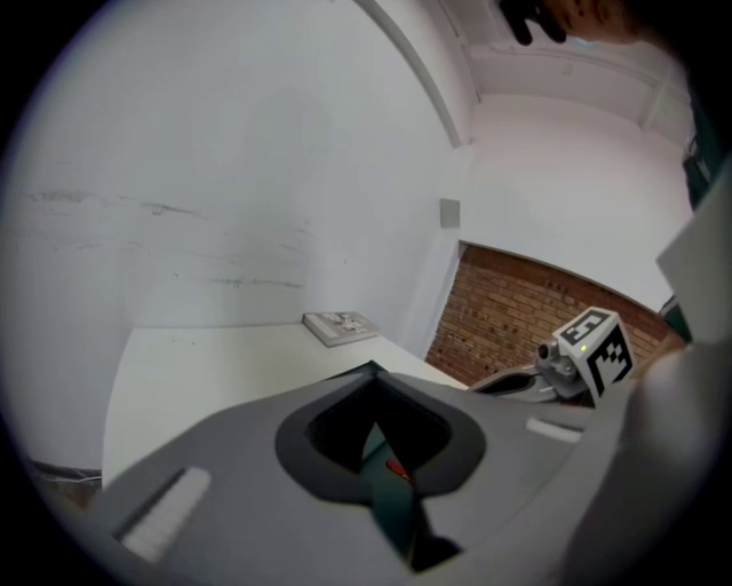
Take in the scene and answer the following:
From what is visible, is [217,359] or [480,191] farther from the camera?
[480,191]

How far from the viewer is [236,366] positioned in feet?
0.97

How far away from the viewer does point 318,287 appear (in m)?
0.60

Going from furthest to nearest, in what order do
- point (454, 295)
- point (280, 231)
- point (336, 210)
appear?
point (454, 295) → point (336, 210) → point (280, 231)

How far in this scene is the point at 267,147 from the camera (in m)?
0.32

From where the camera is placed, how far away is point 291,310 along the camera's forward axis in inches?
21.47

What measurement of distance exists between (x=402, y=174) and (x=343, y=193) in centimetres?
36.6

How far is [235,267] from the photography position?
1.231ft

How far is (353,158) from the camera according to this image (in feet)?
1.66

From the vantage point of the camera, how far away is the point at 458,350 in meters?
1.26

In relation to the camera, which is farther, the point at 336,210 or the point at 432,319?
the point at 432,319

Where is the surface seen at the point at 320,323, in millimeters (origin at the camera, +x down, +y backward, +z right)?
(104, -563, -157)

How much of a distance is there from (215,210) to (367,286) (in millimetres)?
638

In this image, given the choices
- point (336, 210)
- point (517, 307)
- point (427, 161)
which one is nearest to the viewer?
point (336, 210)

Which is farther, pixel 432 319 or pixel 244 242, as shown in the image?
pixel 432 319

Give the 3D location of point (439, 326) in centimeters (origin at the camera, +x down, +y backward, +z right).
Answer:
(28.8, -136.9, 60.5)

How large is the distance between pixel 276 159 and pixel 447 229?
1.17 metres

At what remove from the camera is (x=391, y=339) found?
3.948 feet

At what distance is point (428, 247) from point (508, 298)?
703mm

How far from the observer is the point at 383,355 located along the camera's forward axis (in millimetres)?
565

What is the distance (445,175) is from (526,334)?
127.1 centimetres

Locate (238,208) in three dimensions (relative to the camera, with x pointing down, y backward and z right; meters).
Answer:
(-0.201, -0.334, -0.310)

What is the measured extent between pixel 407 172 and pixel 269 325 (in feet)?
2.90
